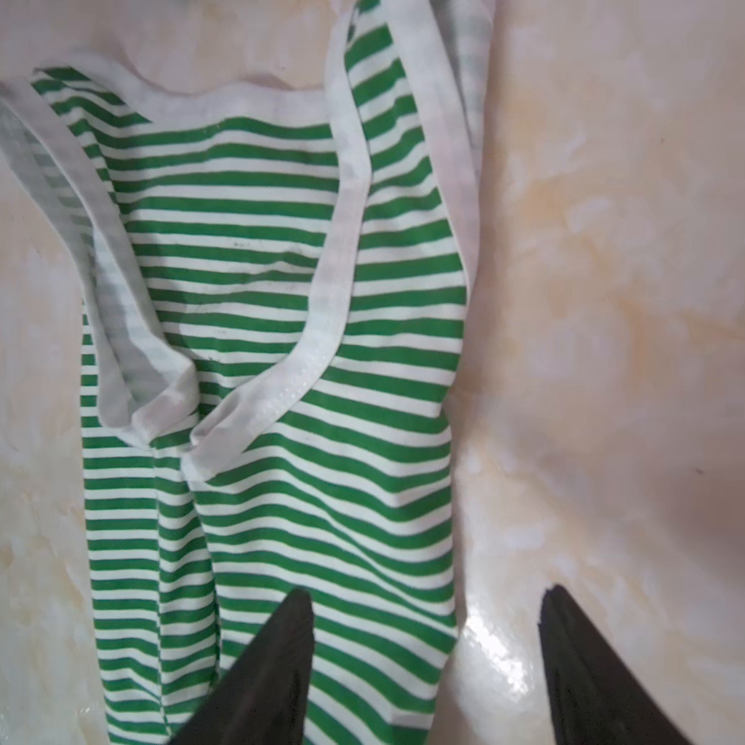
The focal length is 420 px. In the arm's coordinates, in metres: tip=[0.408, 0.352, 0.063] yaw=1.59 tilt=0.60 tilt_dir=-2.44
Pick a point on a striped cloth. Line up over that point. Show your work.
Striped cloth: at (263, 221)
Where the gripper would land: (475, 534)
Gap right in the picture ≈ -0.081 m
Gap up in the picture ≈ 0.105 m
Picture right, in the arm's axes = (cos(yaw), sin(yaw)) = (cos(1.59), sin(1.59)) = (-0.019, 1.000)
Picture up, in the arm's axes = (-sin(yaw), cos(yaw)) = (-1.000, -0.019)
Move = gap right × picture right + gap up × picture up = -0.081 × (-0.019, 1.000) + 0.105 × (-1.000, -0.019) = (-0.103, -0.083) m
New position = tip + move = (0.408, 0.352) + (-0.103, -0.083) = (0.305, 0.269) m
Distance to move = √((-0.103)² + (-0.083)²) = 0.132 m
Lined up before the move (within 0.02 m)? 0.132 ≥ 0.02, so no
